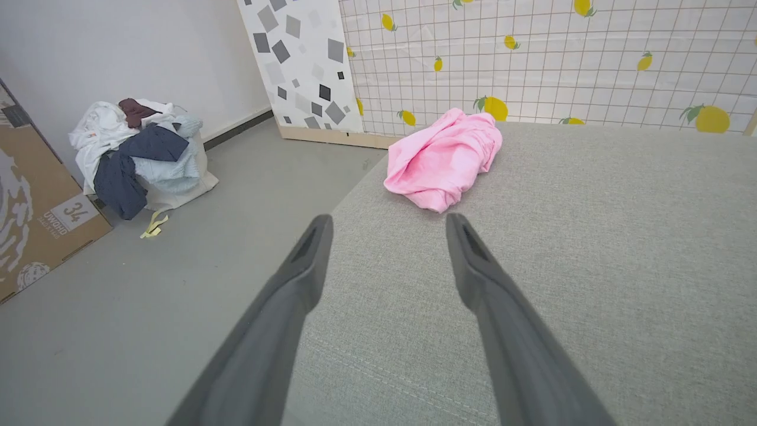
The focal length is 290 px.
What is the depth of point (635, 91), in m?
0.796
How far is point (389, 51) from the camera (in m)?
1.054
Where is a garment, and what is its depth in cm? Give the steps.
Location: (440, 157)
Opposite edges: (393, 192), (497, 130)
Apparent size = √((497 - 393)² + (192 - 130)²) = 121 px
Physical size ≈ 16.9 cm
Distance from the camera = focal length · physical size / apparent size = 290 · 16.9 / 121 = 40.5 cm
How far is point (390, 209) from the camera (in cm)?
37.9
